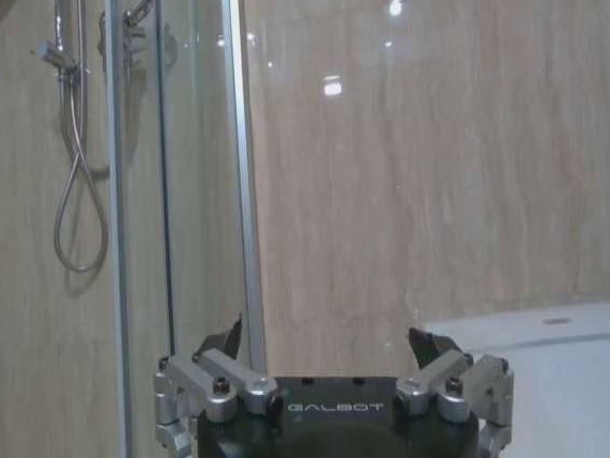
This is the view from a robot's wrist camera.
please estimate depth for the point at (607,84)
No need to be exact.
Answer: around 79 centimetres
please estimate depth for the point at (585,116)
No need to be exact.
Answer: around 79 centimetres
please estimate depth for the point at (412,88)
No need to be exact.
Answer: around 87 centimetres
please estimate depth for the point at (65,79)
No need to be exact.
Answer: around 97 centimetres
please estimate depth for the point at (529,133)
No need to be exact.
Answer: around 81 centimetres
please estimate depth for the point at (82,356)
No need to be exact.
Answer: around 93 centimetres
